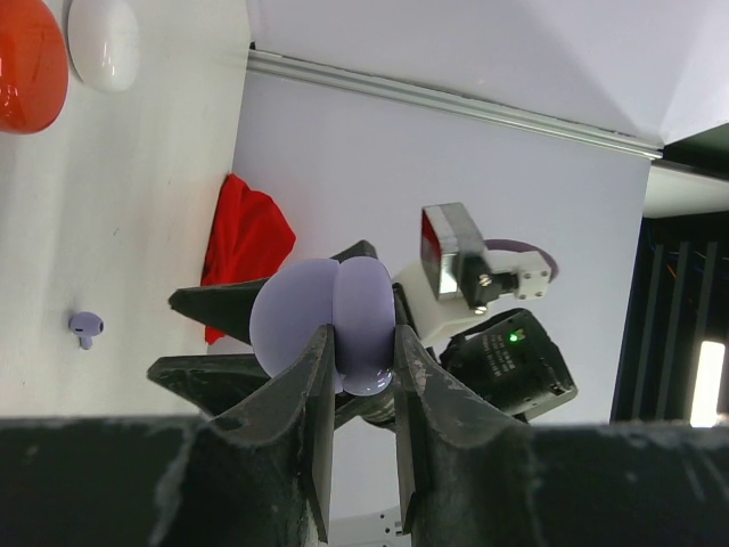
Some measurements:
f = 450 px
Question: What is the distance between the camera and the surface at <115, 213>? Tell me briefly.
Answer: Around 28.9 centimeters.

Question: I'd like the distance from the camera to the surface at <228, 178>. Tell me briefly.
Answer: About 75.2 centimeters.

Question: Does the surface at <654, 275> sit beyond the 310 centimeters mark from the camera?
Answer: No

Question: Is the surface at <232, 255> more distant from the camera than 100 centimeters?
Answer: No

